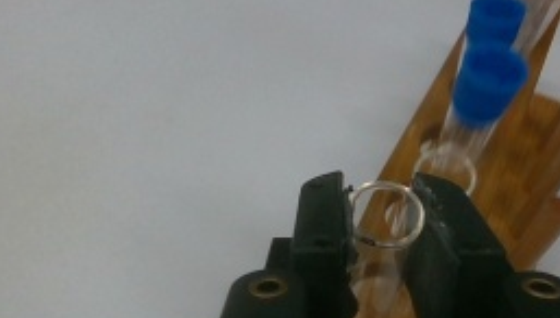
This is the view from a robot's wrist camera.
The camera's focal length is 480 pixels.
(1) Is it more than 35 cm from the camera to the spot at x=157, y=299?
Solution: no
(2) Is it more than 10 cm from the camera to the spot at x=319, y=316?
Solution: no
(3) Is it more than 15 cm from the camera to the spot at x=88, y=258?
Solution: yes
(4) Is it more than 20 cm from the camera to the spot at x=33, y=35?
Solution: yes
